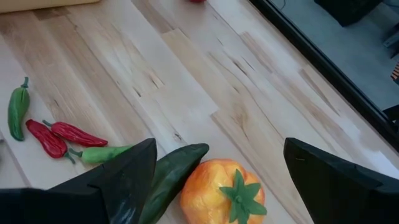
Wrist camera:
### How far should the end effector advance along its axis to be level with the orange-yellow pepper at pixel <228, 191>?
about 4.3 centimeters

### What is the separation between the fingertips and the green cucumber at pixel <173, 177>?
about 11.4 centimeters

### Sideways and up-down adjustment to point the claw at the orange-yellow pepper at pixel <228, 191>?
1.0 centimeters right, then 6.8 centimeters down

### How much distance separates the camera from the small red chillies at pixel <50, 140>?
about 20.2 centimeters

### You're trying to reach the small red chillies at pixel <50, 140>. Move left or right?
left

